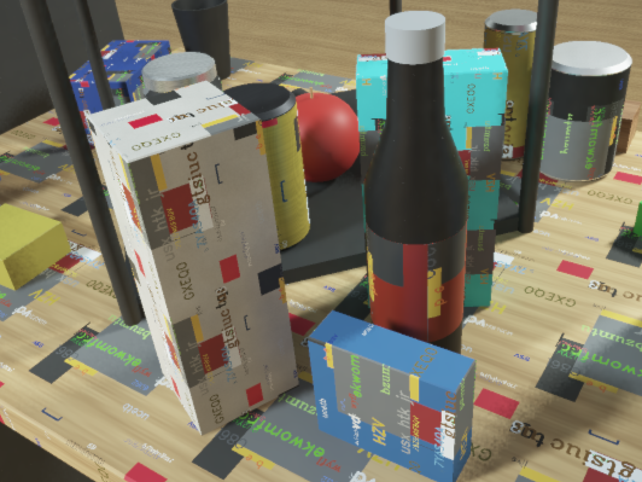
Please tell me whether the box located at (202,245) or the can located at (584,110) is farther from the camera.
The can.
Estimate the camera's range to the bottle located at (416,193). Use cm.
Approximately 37.9 cm.
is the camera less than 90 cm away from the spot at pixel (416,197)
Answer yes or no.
Yes.
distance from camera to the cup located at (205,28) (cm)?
Approximately 87.1 cm.
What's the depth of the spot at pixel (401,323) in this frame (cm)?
Approximately 43.1 cm.
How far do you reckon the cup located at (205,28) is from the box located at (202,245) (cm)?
Approximately 56.6 cm.
